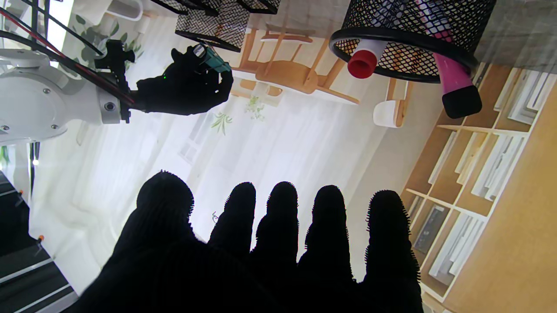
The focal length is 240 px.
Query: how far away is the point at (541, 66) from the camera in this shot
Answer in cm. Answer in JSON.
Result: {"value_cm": 30.7}
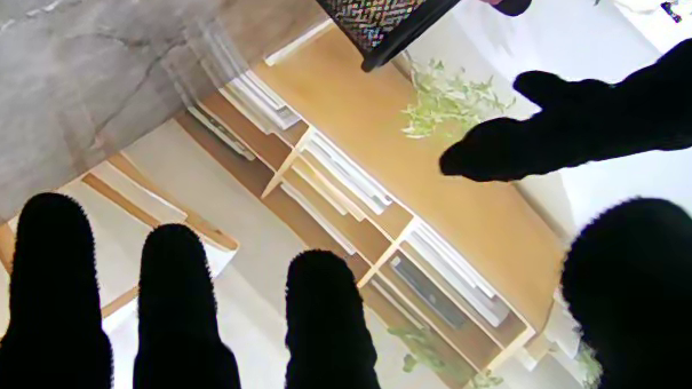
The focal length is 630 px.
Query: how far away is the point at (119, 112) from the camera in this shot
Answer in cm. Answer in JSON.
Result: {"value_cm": 42.2}
